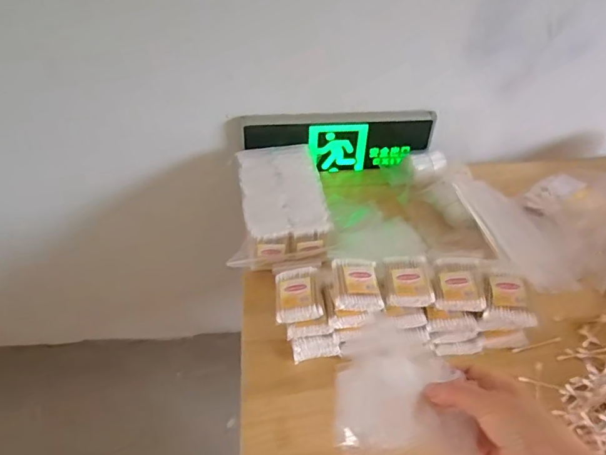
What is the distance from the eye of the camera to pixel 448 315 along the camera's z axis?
0.576 metres

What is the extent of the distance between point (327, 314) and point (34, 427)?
2.893 ft

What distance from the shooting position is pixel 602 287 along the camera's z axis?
2.155 feet

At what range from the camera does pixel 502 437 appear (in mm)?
355

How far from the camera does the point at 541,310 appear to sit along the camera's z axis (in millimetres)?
637

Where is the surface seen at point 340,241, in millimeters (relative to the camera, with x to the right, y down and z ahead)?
(58, 22, 735)

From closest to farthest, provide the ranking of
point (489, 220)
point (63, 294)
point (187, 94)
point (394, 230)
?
1. point (394, 230)
2. point (489, 220)
3. point (63, 294)
4. point (187, 94)

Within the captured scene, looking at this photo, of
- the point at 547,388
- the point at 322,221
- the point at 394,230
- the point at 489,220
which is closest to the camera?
the point at 547,388

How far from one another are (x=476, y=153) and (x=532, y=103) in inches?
5.32

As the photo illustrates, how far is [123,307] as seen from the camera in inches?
67.94

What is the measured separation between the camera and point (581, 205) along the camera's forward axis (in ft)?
2.571

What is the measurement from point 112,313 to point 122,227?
12.36 inches

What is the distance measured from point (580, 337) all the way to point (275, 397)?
40.8 cm

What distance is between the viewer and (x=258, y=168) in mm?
759

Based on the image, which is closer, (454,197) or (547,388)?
(547,388)

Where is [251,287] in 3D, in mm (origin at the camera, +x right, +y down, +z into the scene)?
(-74, 87, 677)

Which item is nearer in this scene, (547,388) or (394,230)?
(547,388)

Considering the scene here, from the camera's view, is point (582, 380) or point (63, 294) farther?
point (63, 294)

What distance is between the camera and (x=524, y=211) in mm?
788

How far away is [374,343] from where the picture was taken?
1.868ft

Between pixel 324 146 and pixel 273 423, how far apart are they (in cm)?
48.2

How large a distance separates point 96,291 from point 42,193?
389 millimetres

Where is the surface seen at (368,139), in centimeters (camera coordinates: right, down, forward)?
(11.7, -15.7, 84.6)
